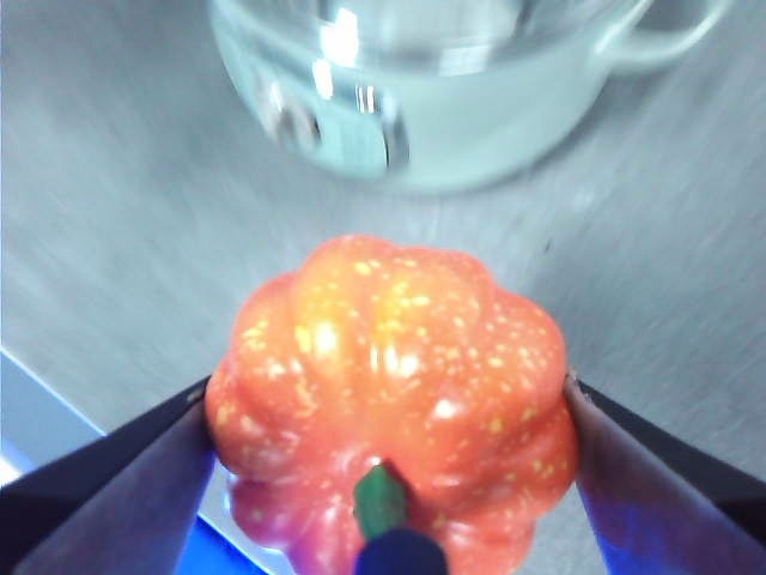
Distance from the claw tips to the pumpkin at <389, 409> is estimated at 3.7 cm.
